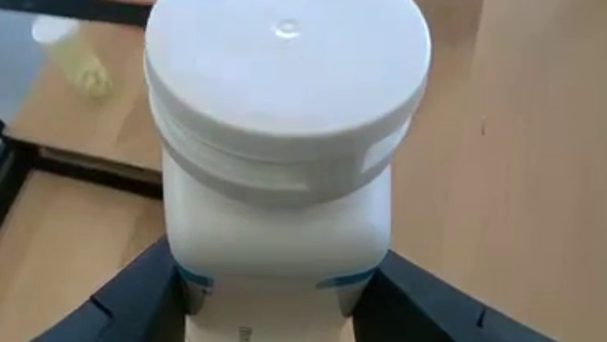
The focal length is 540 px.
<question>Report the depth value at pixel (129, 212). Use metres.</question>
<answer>Estimated at 0.35 metres.</answer>
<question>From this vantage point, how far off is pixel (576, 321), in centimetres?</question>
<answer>Depth: 30 centimetres.</answer>
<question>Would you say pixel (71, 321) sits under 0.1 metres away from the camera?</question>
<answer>yes</answer>
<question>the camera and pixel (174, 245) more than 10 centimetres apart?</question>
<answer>no</answer>
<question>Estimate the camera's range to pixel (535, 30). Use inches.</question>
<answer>Pixel (535, 30) sits about 16 inches away.</answer>
